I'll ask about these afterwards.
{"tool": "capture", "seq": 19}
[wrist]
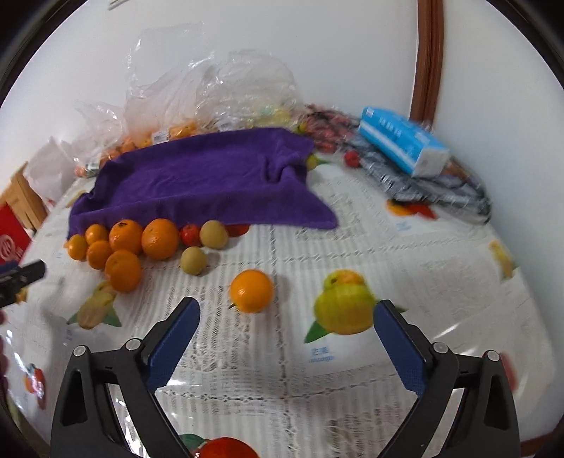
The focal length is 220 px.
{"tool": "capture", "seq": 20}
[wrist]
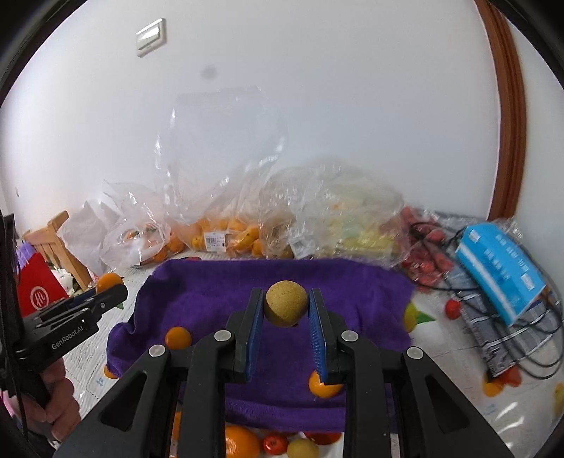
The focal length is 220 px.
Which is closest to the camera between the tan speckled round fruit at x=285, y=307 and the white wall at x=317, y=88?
the tan speckled round fruit

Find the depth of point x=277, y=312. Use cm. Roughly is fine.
11 cm

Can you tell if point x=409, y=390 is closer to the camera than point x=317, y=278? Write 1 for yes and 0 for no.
1

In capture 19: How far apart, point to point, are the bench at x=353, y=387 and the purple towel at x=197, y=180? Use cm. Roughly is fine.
31 cm

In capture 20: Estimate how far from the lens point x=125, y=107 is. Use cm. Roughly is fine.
36 cm

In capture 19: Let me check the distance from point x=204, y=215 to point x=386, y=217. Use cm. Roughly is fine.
21 cm

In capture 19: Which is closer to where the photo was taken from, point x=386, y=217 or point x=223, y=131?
point x=386, y=217

